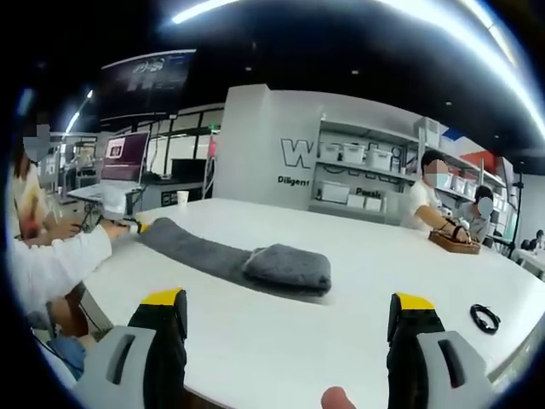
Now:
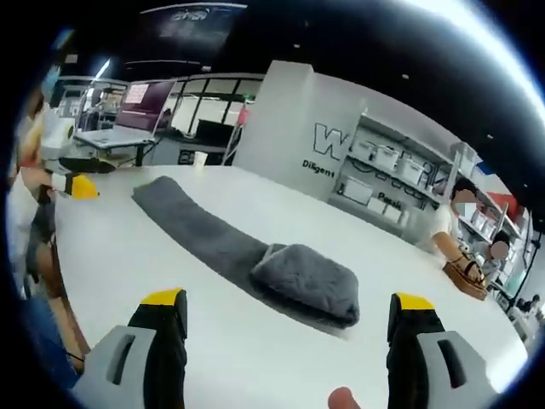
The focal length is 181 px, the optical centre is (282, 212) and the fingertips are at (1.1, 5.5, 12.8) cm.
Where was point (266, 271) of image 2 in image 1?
[253, 266]
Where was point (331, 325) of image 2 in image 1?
[310, 295]
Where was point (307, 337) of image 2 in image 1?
[292, 307]
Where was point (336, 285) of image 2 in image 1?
[308, 265]
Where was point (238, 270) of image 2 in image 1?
[234, 272]
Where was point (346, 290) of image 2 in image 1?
[317, 267]
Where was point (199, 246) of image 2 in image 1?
[201, 263]
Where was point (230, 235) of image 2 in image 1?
[223, 251]
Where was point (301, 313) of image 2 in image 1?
[284, 291]
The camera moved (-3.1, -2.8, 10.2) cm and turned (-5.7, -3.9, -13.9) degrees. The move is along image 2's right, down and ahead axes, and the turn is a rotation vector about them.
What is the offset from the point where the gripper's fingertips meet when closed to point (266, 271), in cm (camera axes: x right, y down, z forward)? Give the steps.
In image 1: (253, 266)
Lens distortion: small
With the camera's turn undone = (253, 266) rotated by (5.7, 3.9, 13.9) degrees = (256, 240)
Disparity in y = 240 - 271 = -31 px
Pixels from centre = 240 - 212 = 28 px
Depth = (focal length * move down - pixels from centre * move ahead) / disparity = (181 * (-2.8) - 28 * 10.2) / (-31) = (-506.8 - 285.6) / (-31) = -792.4 / (-31) = 25.6 cm
Right of the camera: about -2.3 cm
Down from the camera: about 8.6 cm
From the fingertips = (right, down, depth) - fingertips = (-2.3, 8.6, 25.6) - (1.1, 5.5, 12.8) = (-3.4, 3.1, 12.8) cm
Would closing now pinch that exact spot? no
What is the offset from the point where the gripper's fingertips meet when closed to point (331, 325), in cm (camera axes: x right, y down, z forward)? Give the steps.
In image 1: (310, 295)
Lens distortion: too large to triangulate
Depth: about 21.6 cm
Right of the camera: about 7.1 cm
Down from the camera: about 16.1 cm
From the fingertips = (right, down, depth) - fingertips = (7.1, 16.1, 21.6) - (1.1, 5.5, 12.8) = (6.0, 10.6, 8.8) cm
Would closing now pinch that exact spot? no
